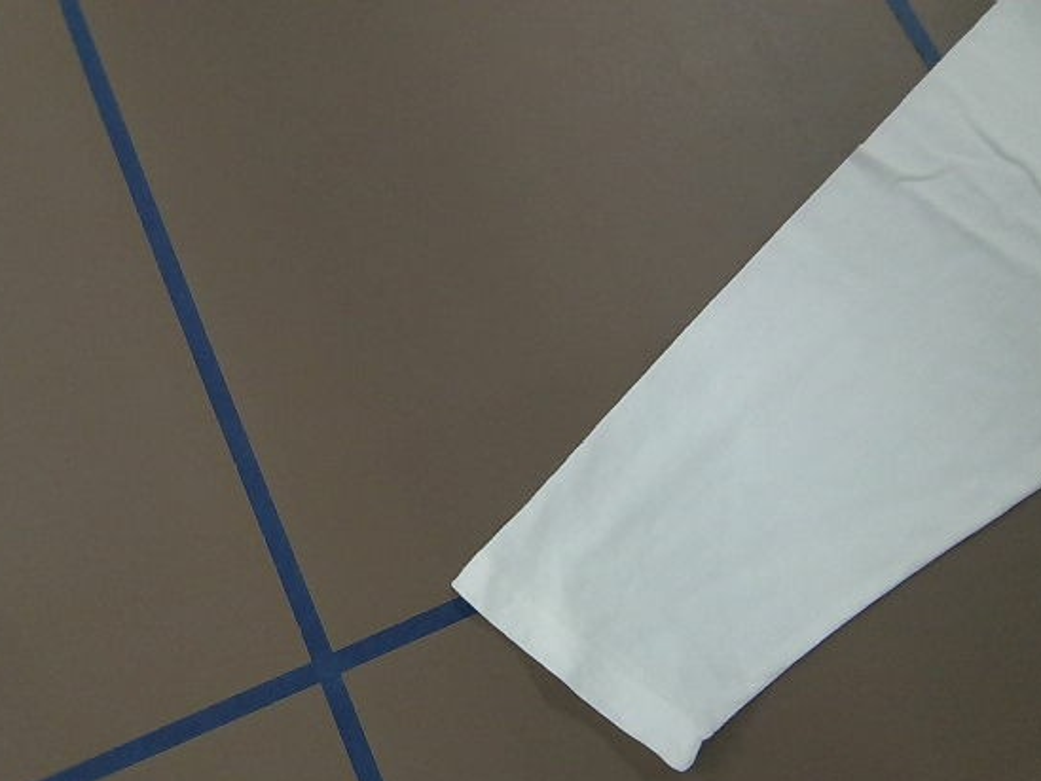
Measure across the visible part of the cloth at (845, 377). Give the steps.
True size ≈ 16.1 cm
Endpoints: (739, 275), (992, 518)
Size in the image = √((992 - 739)² + (518 - 275)²) = 351 px
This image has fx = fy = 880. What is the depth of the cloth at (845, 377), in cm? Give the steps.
Distance = focal length × true size / size in the image = 880 × 16.1 / 351 = 40.4 cm
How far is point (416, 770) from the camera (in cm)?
38.5
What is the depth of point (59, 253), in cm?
43.6
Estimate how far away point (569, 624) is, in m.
0.395
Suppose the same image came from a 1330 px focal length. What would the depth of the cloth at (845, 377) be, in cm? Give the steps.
Distance = focal length × true size / size in the image = 1330 × 16.1 / 351 = 61.0 cm
